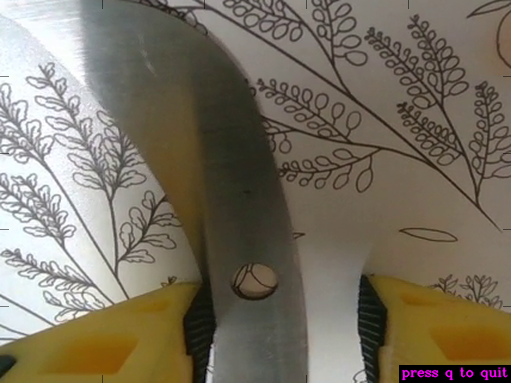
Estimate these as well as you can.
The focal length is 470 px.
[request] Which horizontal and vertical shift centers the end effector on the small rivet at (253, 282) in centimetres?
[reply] 0.6 cm left, 0.5 cm up.
